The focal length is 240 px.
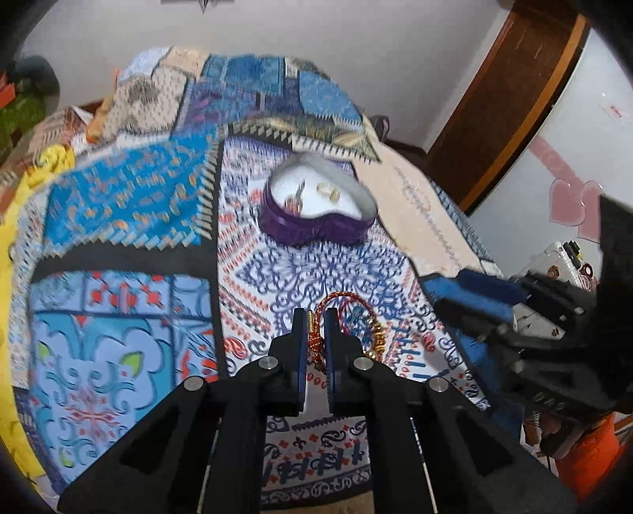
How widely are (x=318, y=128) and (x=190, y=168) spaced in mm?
205

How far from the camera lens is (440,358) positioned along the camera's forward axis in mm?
154

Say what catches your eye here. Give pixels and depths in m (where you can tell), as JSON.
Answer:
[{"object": "red-and-gold bangle", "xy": [344, 293]}, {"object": "purple heart-shaped tin", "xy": [316, 229], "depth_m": 0.191}]

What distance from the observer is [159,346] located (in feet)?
0.378

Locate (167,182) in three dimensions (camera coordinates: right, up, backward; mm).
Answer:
(-145, 70, -196)

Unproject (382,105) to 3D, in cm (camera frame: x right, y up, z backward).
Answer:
(50.3, 115.1, -157.0)

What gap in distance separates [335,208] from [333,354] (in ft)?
0.462

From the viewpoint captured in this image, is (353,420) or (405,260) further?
(405,260)

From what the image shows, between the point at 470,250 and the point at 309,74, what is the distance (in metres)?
0.704

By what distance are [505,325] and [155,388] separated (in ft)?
0.660

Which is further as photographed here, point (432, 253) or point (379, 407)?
point (432, 253)

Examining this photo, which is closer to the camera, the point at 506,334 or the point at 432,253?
the point at 506,334

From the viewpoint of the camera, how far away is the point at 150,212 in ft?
0.542

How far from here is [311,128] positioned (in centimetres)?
32.1

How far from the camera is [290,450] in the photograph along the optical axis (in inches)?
3.92

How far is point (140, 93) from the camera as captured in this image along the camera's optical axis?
0.347 meters

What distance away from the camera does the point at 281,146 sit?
0.272 metres

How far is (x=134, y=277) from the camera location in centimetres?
12.6
